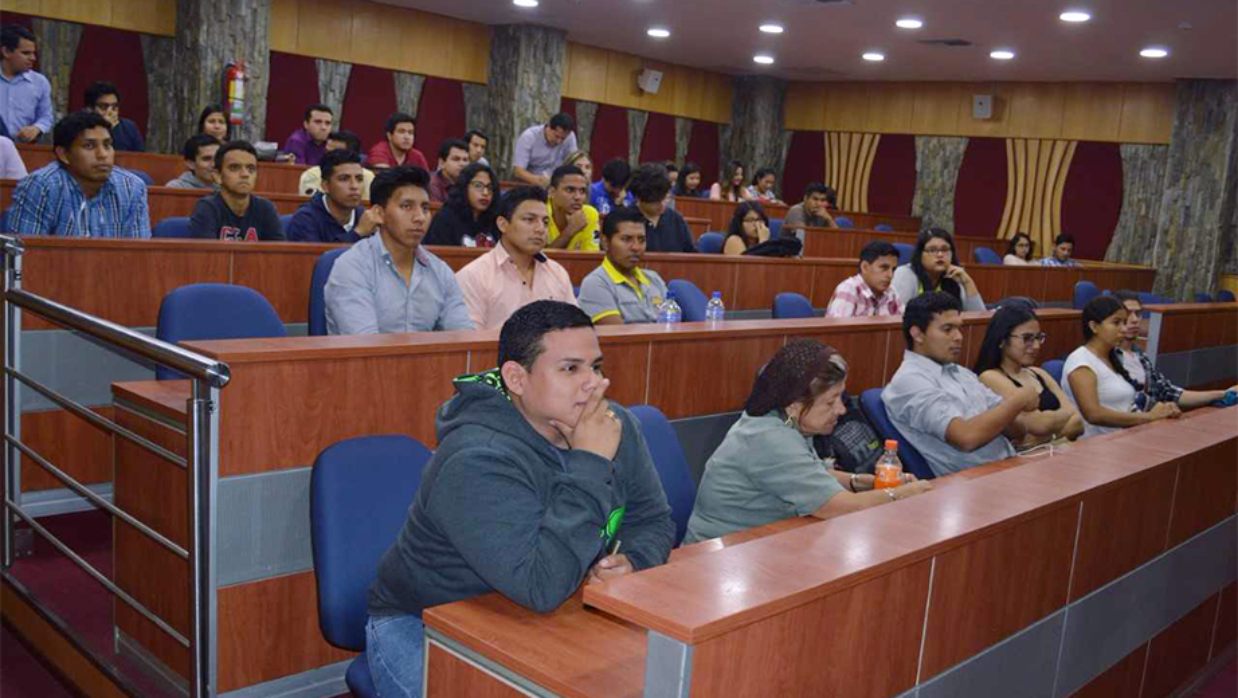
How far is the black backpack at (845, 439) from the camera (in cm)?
392.0
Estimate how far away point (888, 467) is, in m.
3.287
